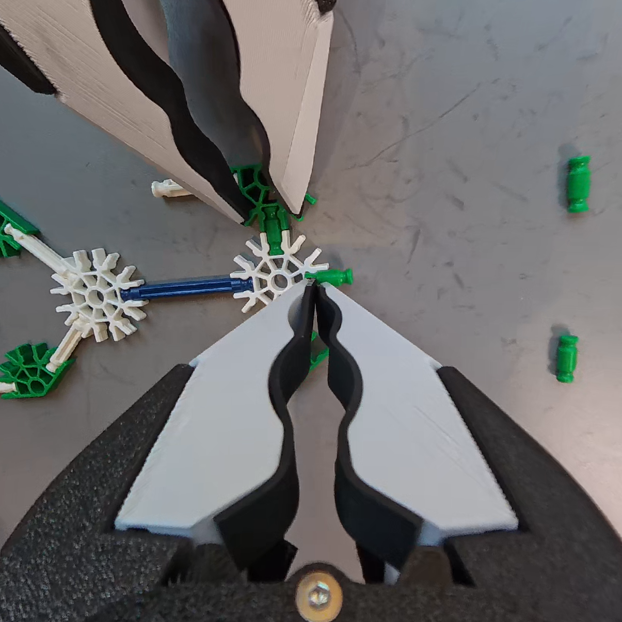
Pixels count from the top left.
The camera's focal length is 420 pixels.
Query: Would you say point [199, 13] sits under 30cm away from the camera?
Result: Yep.
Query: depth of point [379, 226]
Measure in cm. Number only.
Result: 15.4
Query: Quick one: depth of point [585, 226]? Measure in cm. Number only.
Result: 14.4
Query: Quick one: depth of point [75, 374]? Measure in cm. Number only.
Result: 18.8
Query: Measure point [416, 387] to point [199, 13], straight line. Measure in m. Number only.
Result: 0.142
